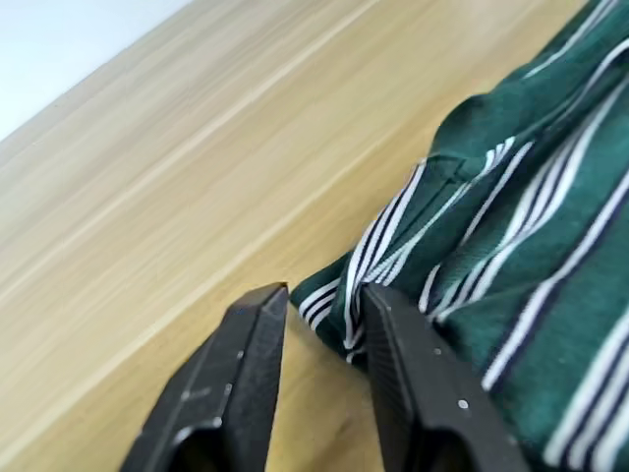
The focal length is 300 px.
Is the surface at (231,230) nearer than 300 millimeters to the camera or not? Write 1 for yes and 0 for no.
1
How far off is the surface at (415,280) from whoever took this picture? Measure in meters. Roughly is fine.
0.10
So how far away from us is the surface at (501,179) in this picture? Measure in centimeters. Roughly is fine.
11
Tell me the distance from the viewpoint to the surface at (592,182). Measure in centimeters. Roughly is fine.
10
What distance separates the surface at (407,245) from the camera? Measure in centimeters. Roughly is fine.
10
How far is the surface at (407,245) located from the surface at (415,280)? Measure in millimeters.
13
